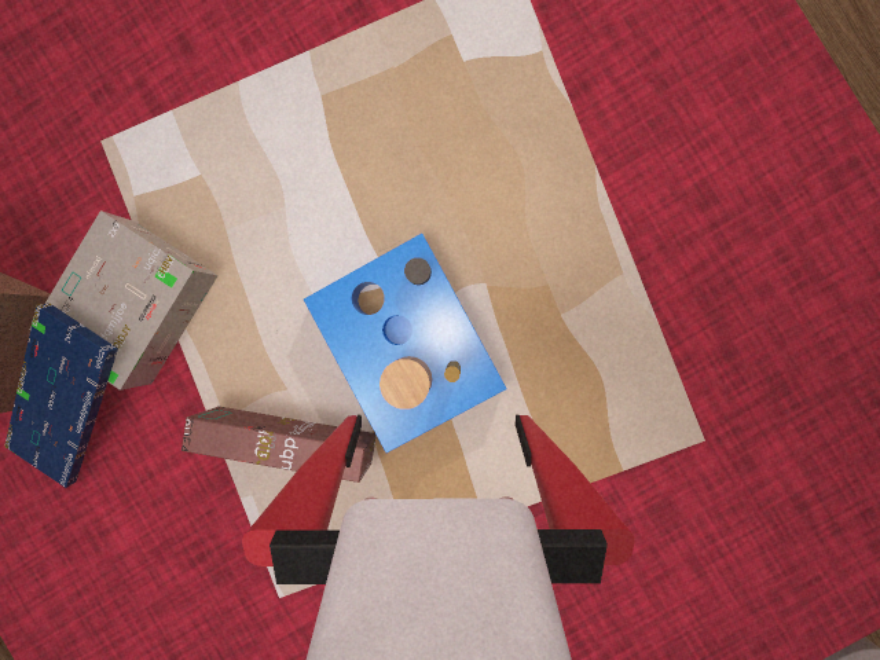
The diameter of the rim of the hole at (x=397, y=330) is 2.3 centimeters.
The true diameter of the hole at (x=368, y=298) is 2.5 centimeters.
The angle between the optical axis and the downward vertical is 3 degrees.
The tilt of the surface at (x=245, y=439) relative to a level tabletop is 0 degrees.
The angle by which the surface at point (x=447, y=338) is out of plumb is 90 degrees.
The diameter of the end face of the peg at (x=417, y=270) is 1.9 centimeters.
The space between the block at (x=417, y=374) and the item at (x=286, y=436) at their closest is 0.5 centimeters.
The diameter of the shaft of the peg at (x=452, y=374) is 1.0 centimeters.
